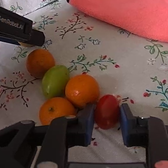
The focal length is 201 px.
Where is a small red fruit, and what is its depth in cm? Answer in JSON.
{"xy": [107, 114], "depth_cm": 13.6}
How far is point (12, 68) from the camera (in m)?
0.228
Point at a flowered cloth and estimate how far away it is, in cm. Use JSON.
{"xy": [130, 52], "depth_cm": 22.5}
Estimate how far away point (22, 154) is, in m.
0.069
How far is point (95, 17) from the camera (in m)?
0.277
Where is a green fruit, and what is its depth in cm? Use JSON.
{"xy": [55, 80], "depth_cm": 18.1}
